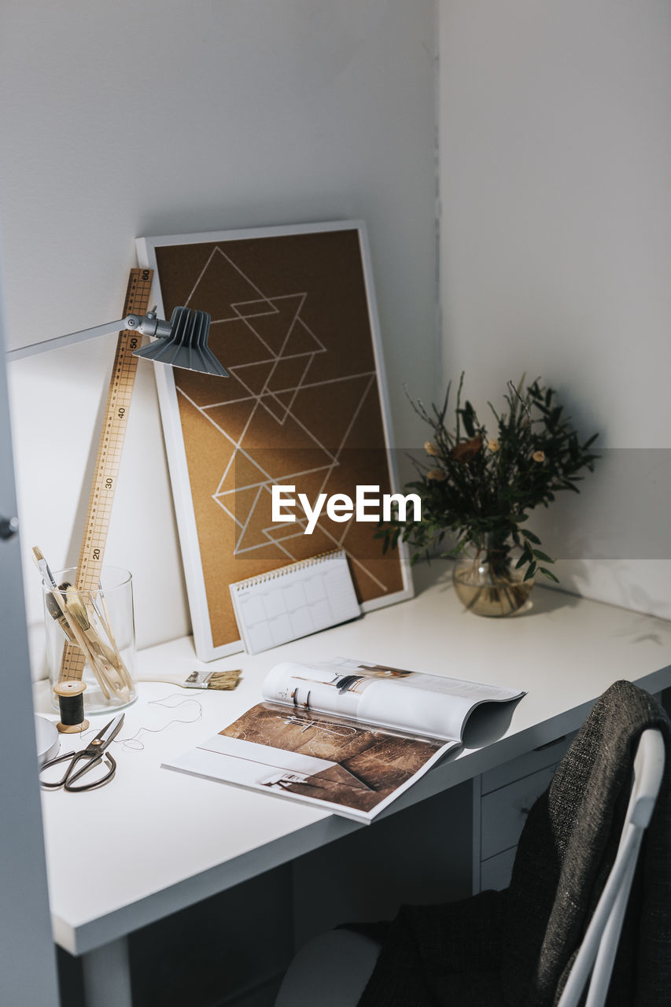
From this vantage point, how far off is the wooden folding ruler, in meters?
1.96 meters

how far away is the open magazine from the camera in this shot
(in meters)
1.80 meters

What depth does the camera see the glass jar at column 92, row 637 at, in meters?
1.86 meters

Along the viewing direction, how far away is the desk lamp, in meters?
1.79 meters

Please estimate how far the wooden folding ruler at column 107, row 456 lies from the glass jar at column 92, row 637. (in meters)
0.26 meters

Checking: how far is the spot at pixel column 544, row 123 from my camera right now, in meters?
2.16 meters

